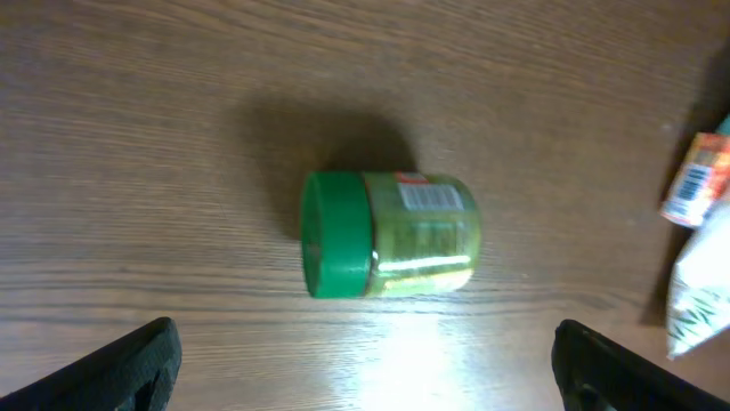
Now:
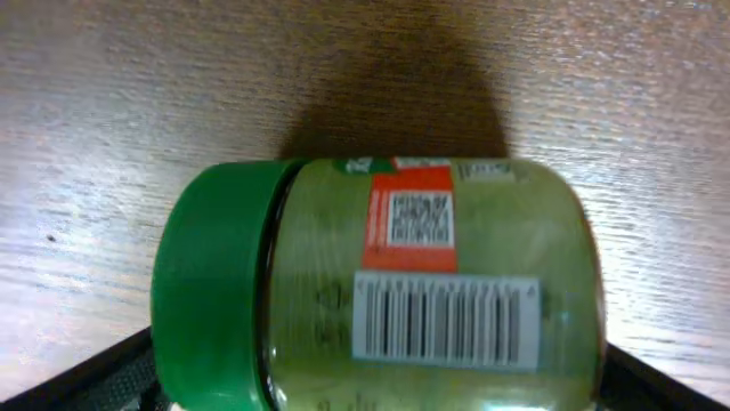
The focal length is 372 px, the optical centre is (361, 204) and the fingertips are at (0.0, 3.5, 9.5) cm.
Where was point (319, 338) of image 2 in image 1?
[397, 242]
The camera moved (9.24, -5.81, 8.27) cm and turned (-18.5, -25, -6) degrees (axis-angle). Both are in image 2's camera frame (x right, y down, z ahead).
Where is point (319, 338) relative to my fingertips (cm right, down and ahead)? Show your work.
Match in image 1: (397, 242)
Lens distortion: small
With the camera's turn undone = (397, 242) rotated by (18.5, 25, 6) degrees = (586, 129)
Parallax in x = 586 - 319 = 267 px
Pixels from centre = 586 - 361 = 225 px
Depth = (focal length * move right - pixels from centre * move ahead) / parallax = (372 * 9.24 - 225 * 8.27) / 267 = (3437.28 - 1860.75) / 267 = 1576.53 / 267 = 5.9 cm
Right of the camera = (x - centre x) * depth / focal length = (319 - 361) * 5.9 / 372 = -0.7 cm
Down from the camera = (y - centre y) * depth / focal length = (338 - 204) * 5.9 / 372 = 2.1 cm
Offset = (right, down, depth) - fingertips = (-0.7, 2.1, 5.9) - (0.0, 3.5, 9.5) = (-0.7, -1.4, -3.6) cm
Would the fingertips close on that exact spot? no
